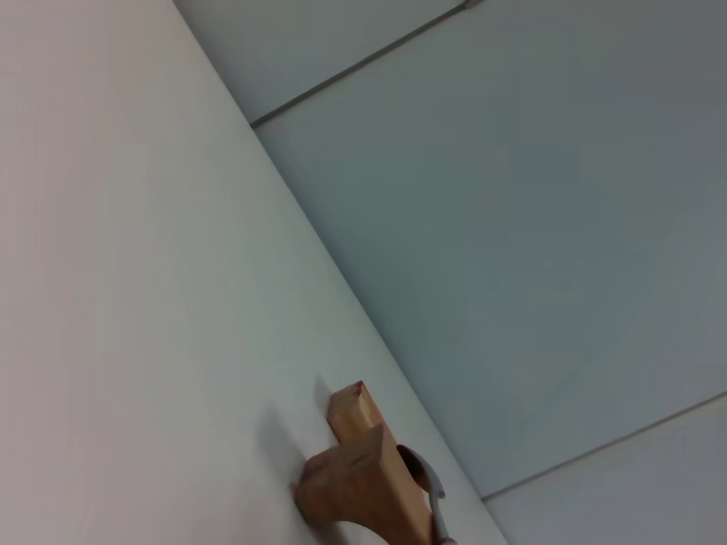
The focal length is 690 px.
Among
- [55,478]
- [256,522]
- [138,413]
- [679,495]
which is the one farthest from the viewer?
[679,495]

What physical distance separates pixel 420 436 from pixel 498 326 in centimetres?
11.9

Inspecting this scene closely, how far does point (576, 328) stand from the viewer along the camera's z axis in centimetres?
55.9

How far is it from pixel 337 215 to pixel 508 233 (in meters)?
0.129

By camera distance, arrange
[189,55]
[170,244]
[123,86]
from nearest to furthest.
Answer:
1. [170,244]
2. [123,86]
3. [189,55]

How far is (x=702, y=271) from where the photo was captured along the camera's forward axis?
544 mm

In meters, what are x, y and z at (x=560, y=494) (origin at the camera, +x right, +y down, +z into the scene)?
(0.187, 0.201, 0.640)

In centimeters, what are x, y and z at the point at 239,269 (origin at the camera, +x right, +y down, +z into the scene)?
(-4.6, -0.2, 27.5)

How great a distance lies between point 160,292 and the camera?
194mm

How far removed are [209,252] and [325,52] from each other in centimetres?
25.2

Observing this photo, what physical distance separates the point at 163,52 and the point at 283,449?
0.714 feet

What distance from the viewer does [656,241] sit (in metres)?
0.531

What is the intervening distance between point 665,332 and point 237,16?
0.406 metres

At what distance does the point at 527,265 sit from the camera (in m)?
0.532

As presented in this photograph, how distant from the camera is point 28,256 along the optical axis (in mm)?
142

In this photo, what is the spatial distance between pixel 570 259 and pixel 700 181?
106 millimetres

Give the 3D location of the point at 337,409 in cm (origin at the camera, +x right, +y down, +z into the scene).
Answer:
(-0.7, 5.5, 28.3)

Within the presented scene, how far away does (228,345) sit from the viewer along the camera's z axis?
22.2 cm

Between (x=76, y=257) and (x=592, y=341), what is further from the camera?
(x=592, y=341)

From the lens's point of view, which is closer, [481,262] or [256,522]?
[256,522]

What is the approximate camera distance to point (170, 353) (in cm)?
18.0

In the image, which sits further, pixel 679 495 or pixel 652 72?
pixel 679 495

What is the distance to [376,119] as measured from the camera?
0.479m
